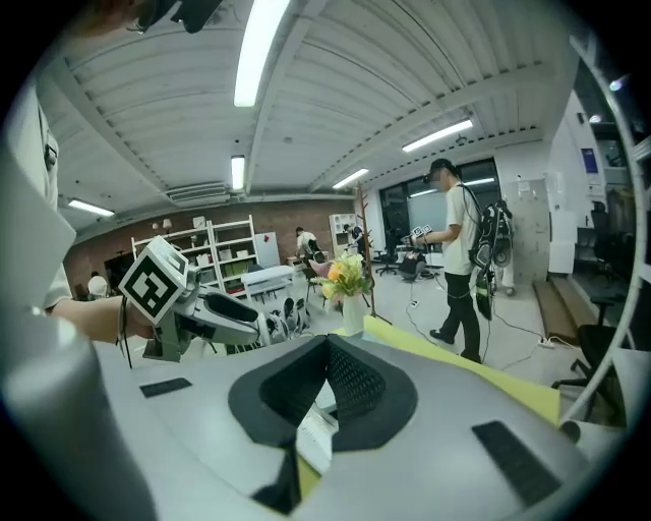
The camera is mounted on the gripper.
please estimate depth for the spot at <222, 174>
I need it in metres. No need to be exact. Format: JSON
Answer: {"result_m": 2.6}
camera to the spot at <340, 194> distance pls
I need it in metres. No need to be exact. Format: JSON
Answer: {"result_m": 4.8}
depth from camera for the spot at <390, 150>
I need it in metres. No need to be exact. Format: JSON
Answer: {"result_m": 2.7}
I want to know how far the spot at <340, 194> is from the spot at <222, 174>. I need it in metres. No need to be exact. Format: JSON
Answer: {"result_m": 3.4}
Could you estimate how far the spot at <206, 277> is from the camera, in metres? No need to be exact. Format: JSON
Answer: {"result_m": 2.9}
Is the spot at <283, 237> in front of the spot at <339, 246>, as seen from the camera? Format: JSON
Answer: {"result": true}
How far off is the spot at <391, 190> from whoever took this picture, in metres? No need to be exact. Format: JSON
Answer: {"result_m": 4.5}
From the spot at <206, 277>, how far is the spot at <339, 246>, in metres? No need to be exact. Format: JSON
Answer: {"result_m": 3.9}
